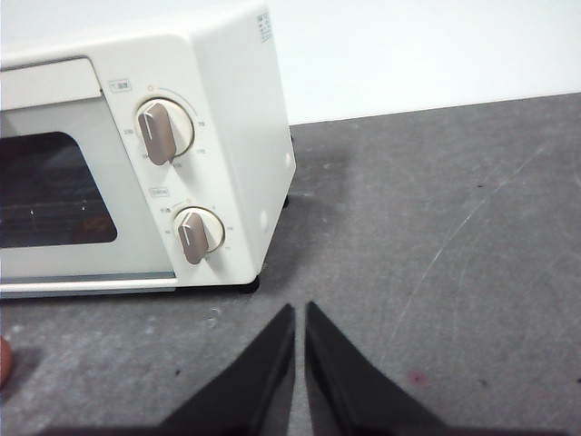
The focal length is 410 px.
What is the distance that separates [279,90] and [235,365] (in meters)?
0.36

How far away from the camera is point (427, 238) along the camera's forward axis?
14.52 inches

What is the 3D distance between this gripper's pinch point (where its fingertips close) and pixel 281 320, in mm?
17

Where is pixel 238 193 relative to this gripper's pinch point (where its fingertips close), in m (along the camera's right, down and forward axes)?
(-0.041, -0.045, 0.151)

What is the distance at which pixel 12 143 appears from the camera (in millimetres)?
275

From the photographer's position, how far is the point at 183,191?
0.27m

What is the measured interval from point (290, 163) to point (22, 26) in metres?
0.57

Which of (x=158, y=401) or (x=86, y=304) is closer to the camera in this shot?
(x=158, y=401)

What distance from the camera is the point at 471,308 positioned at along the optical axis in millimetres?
289

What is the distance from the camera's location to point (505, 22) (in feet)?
1.98

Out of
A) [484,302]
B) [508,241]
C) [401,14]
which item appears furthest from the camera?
[401,14]

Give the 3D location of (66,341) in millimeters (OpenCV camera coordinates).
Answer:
(-181, 98, 322)

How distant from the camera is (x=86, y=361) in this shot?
302mm

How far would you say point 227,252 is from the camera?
0.29 meters

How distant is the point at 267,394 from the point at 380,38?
0.65 meters

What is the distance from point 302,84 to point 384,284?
0.46m

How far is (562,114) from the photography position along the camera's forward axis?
22.52 inches

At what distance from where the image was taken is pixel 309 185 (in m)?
0.50

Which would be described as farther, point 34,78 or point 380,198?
point 380,198

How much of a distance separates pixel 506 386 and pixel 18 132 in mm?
340

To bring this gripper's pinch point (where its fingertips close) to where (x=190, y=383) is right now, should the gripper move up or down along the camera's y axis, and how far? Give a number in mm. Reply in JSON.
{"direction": "down", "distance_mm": 80}

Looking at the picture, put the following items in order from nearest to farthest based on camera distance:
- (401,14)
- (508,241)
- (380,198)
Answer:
(508,241)
(380,198)
(401,14)

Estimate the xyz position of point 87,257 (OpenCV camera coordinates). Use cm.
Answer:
(-16.4, 3.2, 32.1)

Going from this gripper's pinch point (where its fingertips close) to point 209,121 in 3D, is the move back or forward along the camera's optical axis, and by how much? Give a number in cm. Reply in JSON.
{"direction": "forward", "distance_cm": 12.0}

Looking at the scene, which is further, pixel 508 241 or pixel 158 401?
pixel 508 241

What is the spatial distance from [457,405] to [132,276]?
9.70 inches

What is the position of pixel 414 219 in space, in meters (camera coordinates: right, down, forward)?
(0.114, 0.003, 0.399)
